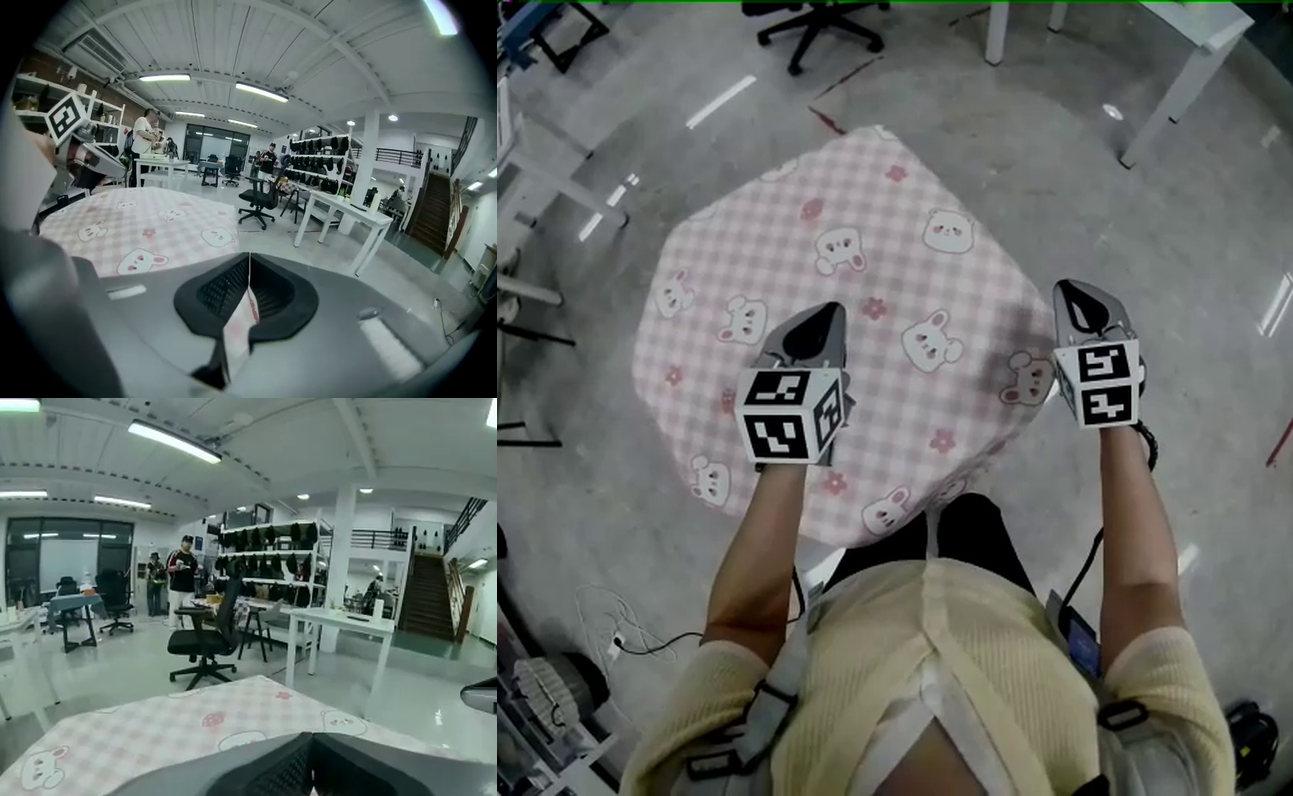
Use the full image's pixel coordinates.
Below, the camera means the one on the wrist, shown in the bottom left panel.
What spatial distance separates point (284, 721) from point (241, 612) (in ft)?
8.607

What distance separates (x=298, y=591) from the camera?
2.510 meters

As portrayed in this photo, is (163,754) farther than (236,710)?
No

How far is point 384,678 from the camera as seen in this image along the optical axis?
1.683 meters

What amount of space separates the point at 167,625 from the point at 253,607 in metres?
2.130

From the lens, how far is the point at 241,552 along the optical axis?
3318 mm

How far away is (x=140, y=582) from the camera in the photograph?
206.24 inches

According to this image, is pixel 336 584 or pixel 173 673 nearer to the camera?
pixel 173 673

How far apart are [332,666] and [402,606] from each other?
279.2 centimetres

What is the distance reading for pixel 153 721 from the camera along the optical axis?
0.281 metres

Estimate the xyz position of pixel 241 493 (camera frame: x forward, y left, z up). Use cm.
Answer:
(403.0, 22.6, 217.0)

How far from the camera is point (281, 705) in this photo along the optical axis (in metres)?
0.321

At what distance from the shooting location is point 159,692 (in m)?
1.546

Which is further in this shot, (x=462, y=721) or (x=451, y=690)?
(x=451, y=690)

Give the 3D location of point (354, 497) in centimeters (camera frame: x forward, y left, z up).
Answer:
(249.1, -145.6, 157.2)

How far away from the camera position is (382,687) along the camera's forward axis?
1.492m

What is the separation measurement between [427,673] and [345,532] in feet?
7.817

